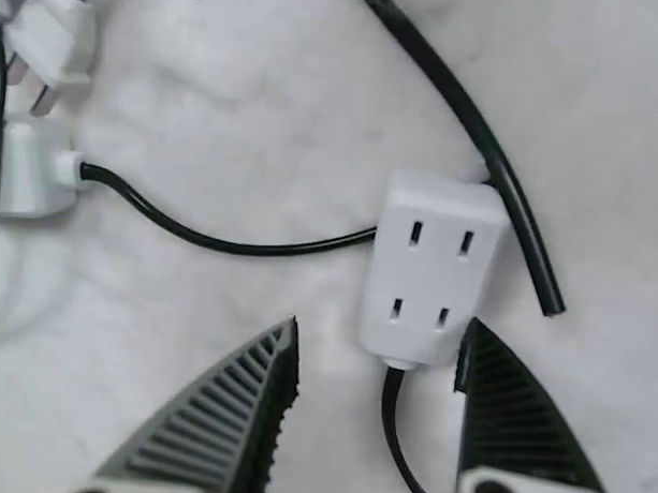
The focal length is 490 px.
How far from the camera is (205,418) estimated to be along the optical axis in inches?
3.72

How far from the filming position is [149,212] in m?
0.143

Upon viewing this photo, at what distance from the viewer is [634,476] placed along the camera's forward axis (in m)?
0.153

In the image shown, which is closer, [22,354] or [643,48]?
[643,48]

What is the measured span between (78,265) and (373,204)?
0.322ft

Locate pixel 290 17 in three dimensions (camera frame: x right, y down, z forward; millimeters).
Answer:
(-10, -57, 122)

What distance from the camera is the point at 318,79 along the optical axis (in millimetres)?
126

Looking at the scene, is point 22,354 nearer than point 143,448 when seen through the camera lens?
No

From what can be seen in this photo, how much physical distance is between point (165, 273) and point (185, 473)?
0.272 ft

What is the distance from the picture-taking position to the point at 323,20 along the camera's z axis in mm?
121

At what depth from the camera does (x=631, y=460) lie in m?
0.151

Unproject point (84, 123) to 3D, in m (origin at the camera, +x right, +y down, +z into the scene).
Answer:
(-0.071, -0.035, 0.139)

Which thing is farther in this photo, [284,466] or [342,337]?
[284,466]

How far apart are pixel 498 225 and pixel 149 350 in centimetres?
12.1

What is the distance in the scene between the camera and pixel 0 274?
0.166 m

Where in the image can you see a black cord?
(485, 151)

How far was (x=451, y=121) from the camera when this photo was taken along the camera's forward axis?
12.5 cm
